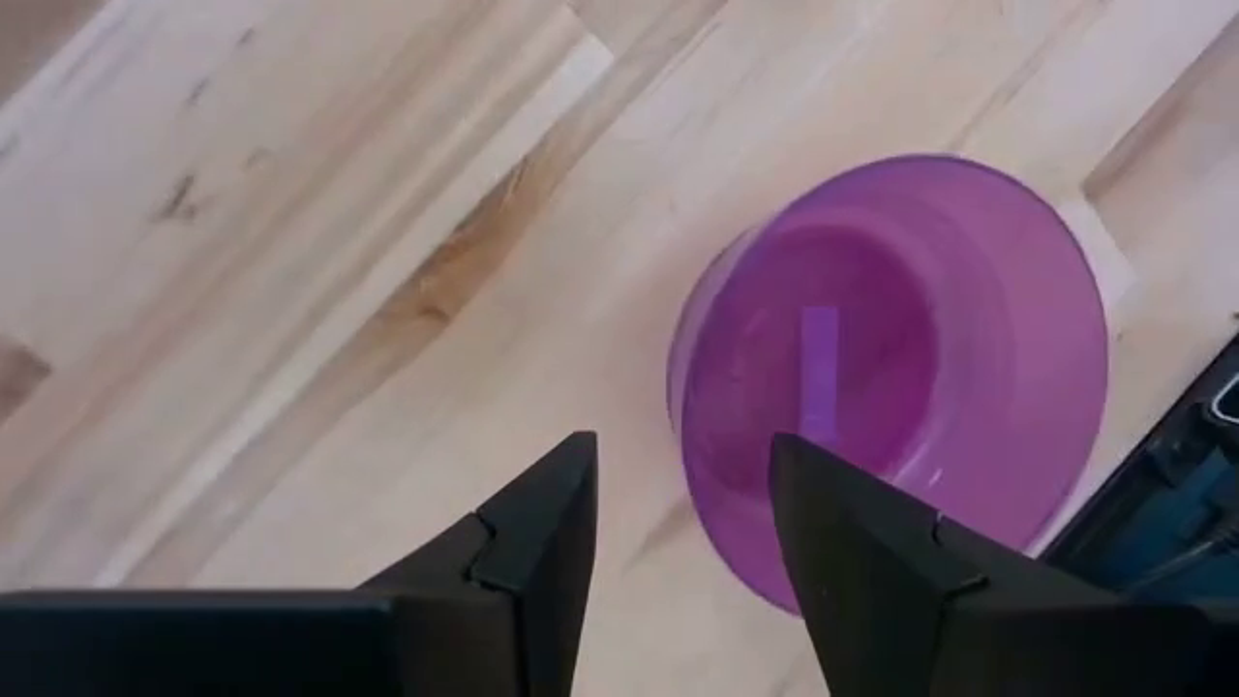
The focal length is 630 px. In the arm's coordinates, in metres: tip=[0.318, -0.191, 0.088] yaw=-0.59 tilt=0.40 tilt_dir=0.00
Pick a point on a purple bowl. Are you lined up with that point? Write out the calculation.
Purple bowl: at (893, 330)
Where the gripper would land: (567, 386)
Offset right in the image ≈ 0.106 m
Offset up in the image ≈ 0.014 m
Image right, in the arm's axes = (cos(yaw), sin(yaw)) = (cos(-0.59), sin(-0.59)) = (0.831, -0.556)
Image up, in the arm's axes = (-sin(yaw), cos(yaw)) = (0.556, 0.831)
Move = offset right * image right + offset up * image up = 0.106 * (0.831, -0.556) + 0.014 * (0.556, 0.831) = (0.096, -0.047) m
Goal = tip + move = (0.318, -0.191) + (0.096, -0.047) = (0.414, -0.238) m
Length of the move = sqrt(0.096^2 + (-0.047)^2) = 0.107 m
Lined up (within 0.02 m)? 0.107 >= 0.02, so no
